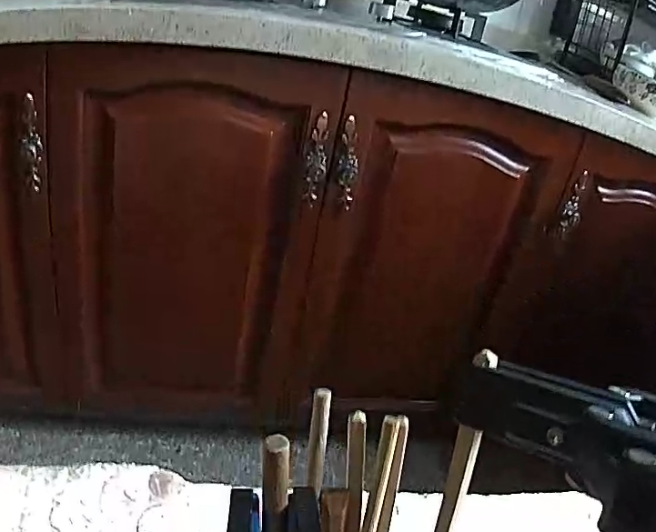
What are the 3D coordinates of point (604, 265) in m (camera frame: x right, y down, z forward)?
(0.524, -0.020, 0.971)

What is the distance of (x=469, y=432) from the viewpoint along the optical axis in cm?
16.2

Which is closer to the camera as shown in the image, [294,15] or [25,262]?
[294,15]

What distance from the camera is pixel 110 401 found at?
0.95 m

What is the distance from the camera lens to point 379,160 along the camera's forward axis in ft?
2.61

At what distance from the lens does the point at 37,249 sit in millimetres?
764

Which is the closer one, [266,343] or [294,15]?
[294,15]

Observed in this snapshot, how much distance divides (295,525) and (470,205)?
809 mm

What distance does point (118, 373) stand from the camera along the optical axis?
3.022 ft

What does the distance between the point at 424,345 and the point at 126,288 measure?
1.738ft

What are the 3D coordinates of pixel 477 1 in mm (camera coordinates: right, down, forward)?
(261, -460, 862)

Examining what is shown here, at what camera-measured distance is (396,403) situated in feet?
3.54

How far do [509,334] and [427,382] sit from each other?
0.615ft

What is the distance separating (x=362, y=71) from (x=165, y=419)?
723 mm

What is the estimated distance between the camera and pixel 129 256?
2.647 feet

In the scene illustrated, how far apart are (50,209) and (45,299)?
16.4cm

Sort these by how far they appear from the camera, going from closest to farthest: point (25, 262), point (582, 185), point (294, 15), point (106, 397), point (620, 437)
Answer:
1. point (620, 437)
2. point (294, 15)
3. point (25, 262)
4. point (582, 185)
5. point (106, 397)

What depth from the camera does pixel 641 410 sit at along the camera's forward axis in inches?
5.91

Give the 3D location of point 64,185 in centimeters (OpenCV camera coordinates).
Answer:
(-36.5, -12.5, 72.2)

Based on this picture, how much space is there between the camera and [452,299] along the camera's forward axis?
0.96 m

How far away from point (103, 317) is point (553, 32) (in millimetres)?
1252

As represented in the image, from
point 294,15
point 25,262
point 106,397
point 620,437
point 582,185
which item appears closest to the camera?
point 620,437
